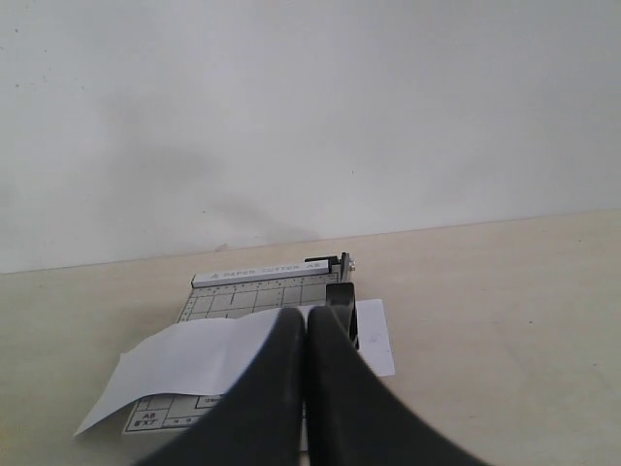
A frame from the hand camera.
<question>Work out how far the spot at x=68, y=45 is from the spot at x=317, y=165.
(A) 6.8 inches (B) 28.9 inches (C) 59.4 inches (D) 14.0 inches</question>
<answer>D</answer>
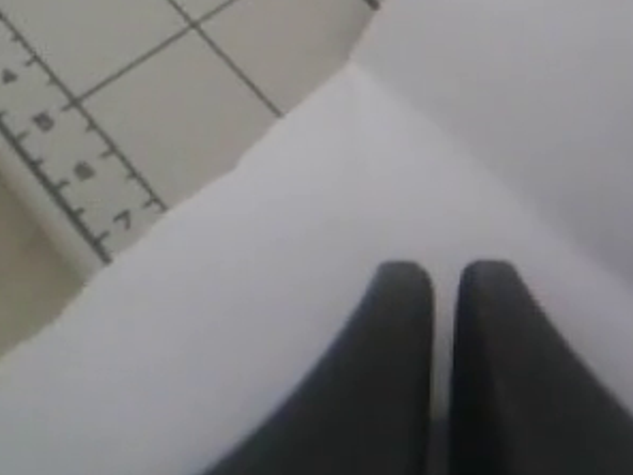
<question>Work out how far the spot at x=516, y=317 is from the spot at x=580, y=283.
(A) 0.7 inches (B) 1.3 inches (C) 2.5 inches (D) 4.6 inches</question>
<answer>B</answer>
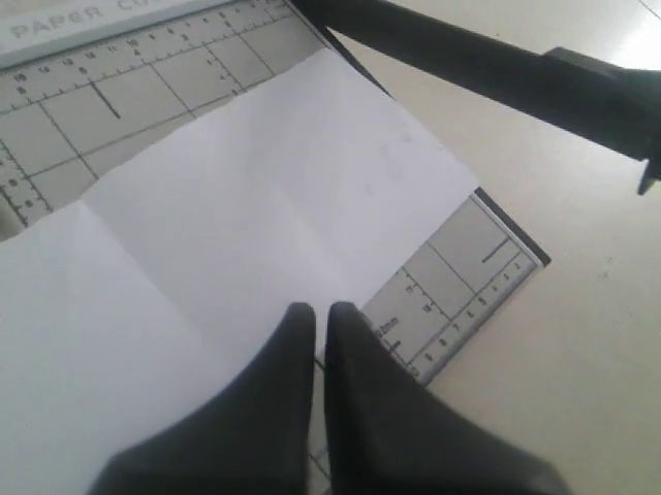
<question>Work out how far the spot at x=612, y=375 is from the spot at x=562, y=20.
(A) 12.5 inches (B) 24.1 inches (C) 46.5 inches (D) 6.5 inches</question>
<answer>A</answer>
